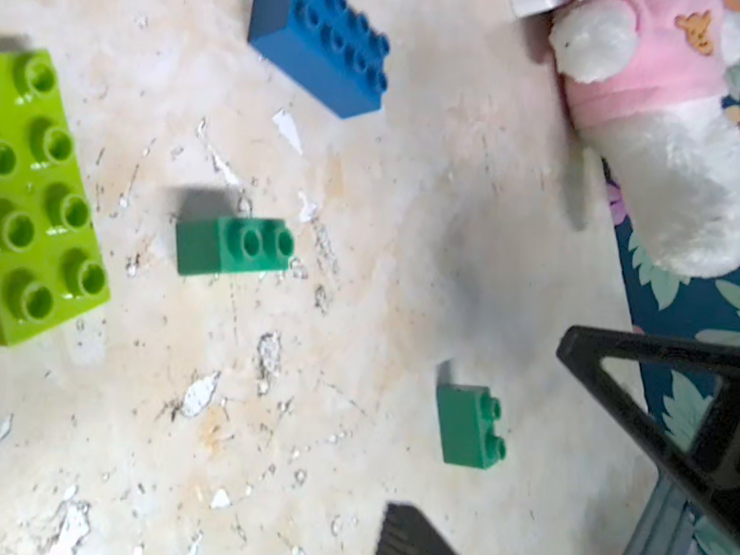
From the lens, pixel <647, 302> is about 75.0 cm away.
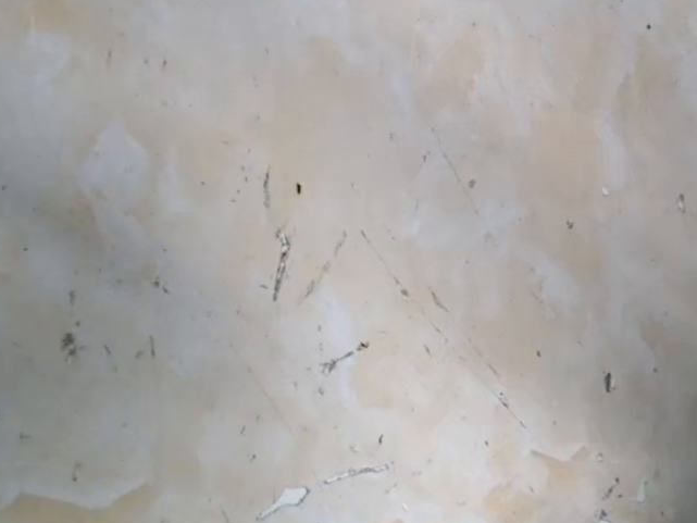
From the lens, pixel <518, 259> is about 23.6 cm away.
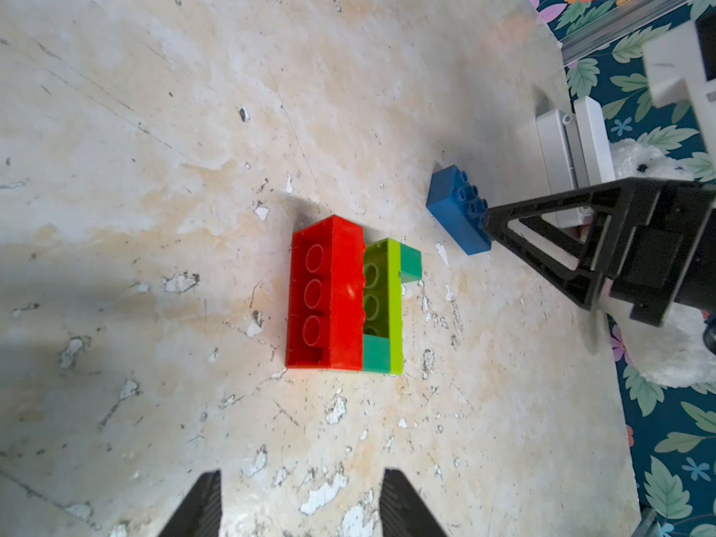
From the lens, pixel <93, 372> is about 11.2 cm away.
